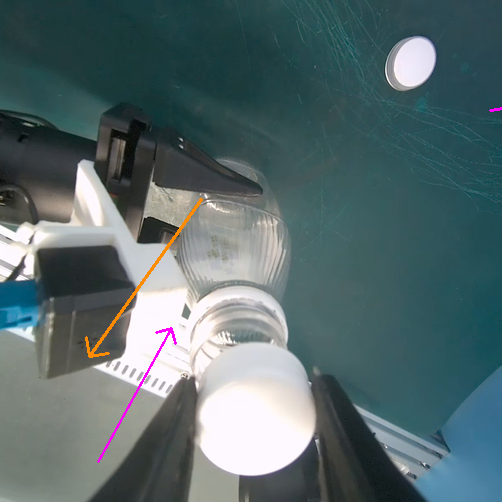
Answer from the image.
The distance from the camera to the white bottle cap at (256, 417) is 0.09 meters.
